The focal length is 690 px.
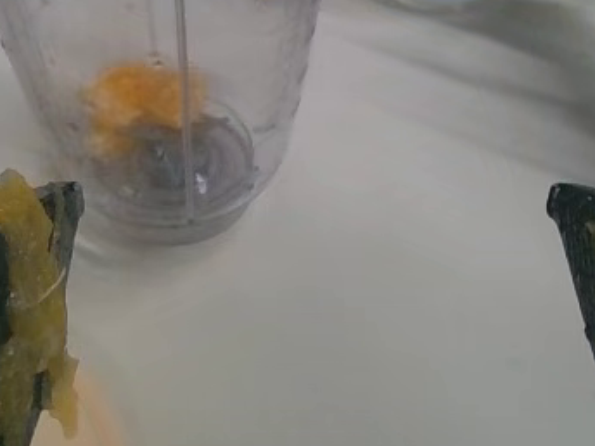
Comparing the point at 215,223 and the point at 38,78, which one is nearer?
the point at 38,78

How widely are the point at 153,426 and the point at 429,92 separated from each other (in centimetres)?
23.1

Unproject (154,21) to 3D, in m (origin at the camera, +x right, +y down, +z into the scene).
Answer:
(-0.041, -0.058, 0.189)

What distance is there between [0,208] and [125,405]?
193mm

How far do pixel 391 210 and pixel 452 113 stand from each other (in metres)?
0.081

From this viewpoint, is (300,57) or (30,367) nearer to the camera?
(30,367)

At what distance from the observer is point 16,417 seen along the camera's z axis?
0.074m

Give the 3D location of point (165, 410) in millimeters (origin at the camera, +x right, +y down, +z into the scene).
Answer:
(-48, 66, 249)

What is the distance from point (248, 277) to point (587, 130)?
0.203m

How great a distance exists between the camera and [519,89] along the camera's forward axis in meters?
0.386

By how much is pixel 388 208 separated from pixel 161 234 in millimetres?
106

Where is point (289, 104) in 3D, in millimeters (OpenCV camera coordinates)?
(-4, -48, 273)

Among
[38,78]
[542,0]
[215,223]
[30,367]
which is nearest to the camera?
[30,367]

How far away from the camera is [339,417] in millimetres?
253

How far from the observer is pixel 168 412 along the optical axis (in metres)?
0.248

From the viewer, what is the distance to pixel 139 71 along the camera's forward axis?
0.206 m

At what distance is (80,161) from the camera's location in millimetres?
244

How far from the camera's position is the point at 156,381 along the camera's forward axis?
0.256 m

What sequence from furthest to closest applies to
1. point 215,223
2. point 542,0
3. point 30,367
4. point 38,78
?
1. point 542,0
2. point 215,223
3. point 38,78
4. point 30,367

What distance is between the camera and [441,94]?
37.7 cm

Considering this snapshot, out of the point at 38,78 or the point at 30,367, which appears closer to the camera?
the point at 30,367

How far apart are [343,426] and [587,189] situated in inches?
6.88

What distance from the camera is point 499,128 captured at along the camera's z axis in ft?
1.188
